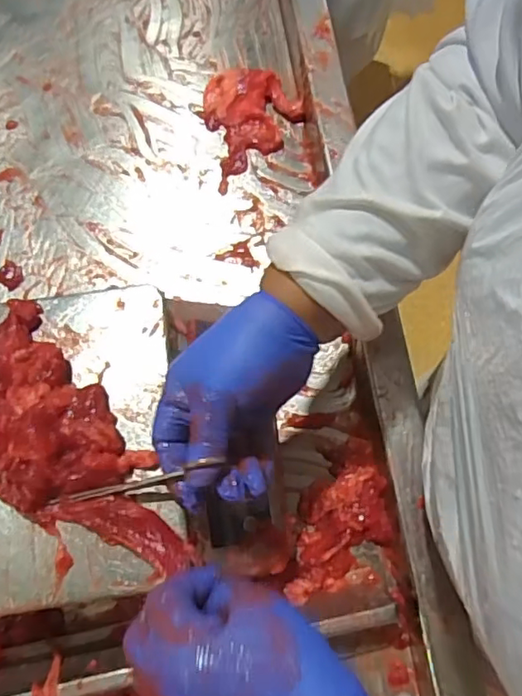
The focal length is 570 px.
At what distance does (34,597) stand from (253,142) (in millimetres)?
483

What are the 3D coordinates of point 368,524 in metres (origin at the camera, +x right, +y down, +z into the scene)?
(0.094, 0.155, 0.499)

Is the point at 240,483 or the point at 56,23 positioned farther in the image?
the point at 56,23

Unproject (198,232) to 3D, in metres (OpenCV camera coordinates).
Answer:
(-0.065, -0.121, 0.602)

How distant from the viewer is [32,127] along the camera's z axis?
65.0cm

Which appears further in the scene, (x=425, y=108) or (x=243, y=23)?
(x=243, y=23)

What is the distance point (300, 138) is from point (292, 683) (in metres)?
0.53

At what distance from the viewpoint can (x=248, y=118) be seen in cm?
62.8

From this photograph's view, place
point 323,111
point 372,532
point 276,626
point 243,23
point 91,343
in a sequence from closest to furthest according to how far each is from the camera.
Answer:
point 276,626
point 91,343
point 372,532
point 323,111
point 243,23

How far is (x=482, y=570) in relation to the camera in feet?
0.88

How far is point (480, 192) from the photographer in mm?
349

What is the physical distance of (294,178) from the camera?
0.62 m

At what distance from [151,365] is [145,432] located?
5.1cm

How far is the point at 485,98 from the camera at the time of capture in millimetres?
342

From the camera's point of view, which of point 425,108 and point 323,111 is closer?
point 425,108

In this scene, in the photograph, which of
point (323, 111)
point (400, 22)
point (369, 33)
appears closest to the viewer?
point (323, 111)

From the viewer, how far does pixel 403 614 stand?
0.48 meters

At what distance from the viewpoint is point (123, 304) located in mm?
454

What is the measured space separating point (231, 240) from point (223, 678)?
1.373ft

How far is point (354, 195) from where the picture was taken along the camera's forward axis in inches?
14.09

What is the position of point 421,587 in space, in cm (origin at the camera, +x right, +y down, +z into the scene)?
(13.0, 19.4, 46.1)

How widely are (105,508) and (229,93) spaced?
0.47m

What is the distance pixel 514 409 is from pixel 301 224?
19.0cm
